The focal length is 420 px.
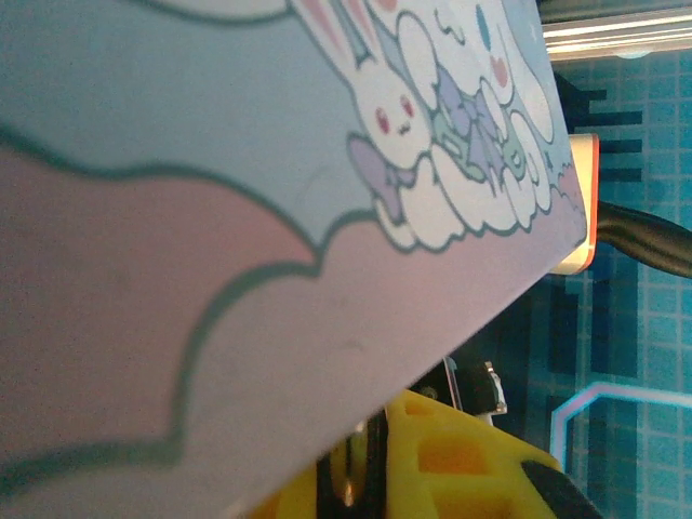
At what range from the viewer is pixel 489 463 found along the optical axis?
6.3 centimetres

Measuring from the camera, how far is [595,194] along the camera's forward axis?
38.7 centimetres

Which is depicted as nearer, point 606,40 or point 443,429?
point 443,429

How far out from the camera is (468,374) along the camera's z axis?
202mm

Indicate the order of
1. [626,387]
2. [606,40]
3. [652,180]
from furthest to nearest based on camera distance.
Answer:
[606,40]
[652,180]
[626,387]

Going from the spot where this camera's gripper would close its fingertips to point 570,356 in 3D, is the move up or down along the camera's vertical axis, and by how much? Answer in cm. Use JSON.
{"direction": "down", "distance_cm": 9.4}

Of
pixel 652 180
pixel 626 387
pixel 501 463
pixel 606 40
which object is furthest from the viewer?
pixel 606 40

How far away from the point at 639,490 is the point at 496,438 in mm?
597

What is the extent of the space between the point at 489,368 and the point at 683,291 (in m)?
0.483

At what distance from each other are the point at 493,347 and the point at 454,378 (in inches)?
16.50

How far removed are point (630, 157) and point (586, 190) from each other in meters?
0.273

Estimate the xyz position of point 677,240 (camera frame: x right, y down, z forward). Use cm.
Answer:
(32.8, -1.8, 41.2)

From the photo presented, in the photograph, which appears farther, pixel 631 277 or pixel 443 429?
pixel 631 277

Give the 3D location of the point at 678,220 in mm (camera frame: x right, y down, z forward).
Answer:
(436, -51, 545)

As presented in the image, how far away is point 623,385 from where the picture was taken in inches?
20.74

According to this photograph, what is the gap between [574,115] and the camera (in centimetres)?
61.6

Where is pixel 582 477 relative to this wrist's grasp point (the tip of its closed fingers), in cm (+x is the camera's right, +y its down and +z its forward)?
(29.5, 23.9, 42.8)

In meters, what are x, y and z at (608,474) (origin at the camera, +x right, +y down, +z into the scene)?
(0.323, 0.265, 0.513)

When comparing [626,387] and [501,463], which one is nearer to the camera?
[501,463]

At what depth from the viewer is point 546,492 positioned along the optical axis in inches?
2.15

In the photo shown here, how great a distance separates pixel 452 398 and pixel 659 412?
0.475 metres

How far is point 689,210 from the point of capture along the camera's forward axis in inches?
21.39

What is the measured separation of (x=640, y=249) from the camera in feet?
1.409

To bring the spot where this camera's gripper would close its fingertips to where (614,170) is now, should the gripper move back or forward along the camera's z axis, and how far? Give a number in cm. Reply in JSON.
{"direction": "forward", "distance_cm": 49.0}

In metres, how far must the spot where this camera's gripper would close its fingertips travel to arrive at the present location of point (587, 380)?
0.559

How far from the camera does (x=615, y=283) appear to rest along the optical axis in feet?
1.813

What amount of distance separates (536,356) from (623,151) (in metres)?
0.311
